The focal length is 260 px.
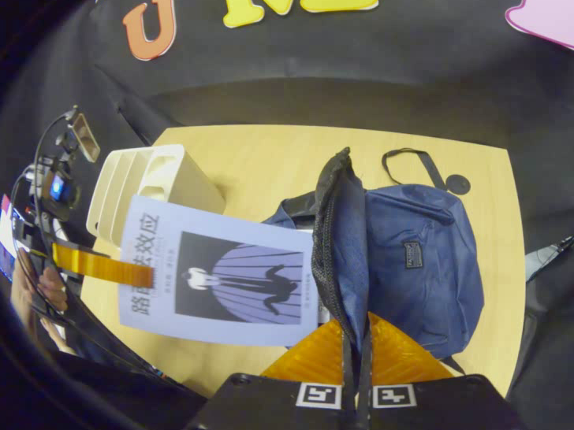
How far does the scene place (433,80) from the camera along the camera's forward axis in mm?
372

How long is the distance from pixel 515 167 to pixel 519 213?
170 millimetres

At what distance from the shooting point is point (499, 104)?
1.100ft

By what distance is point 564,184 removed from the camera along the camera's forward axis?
0.364 m

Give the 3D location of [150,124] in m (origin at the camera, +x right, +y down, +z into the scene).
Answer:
(-0.634, -0.442, 0.973)

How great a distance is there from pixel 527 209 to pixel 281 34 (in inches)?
32.95

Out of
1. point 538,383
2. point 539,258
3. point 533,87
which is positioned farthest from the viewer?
point 539,258

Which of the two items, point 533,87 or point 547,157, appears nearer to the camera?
point 533,87

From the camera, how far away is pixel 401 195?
1.443ft

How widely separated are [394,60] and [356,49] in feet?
0.245

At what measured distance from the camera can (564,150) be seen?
0.305 meters

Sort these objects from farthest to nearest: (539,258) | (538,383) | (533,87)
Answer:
(539,258)
(538,383)
(533,87)

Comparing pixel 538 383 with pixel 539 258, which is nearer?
pixel 538 383

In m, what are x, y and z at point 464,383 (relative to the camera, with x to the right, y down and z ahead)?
(0.055, 0.066, 0.053)

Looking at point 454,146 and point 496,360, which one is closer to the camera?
point 496,360

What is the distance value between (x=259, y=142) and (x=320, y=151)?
19.4 centimetres

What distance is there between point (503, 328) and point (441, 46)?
0.572 meters

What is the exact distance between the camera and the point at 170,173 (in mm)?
449

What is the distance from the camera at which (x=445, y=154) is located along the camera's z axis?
50.3 centimetres

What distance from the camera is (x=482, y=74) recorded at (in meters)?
0.300

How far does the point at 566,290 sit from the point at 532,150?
0.645 meters

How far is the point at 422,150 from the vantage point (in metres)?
0.523

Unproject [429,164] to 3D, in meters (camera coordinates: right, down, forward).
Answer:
(0.306, -0.131, 0.500)
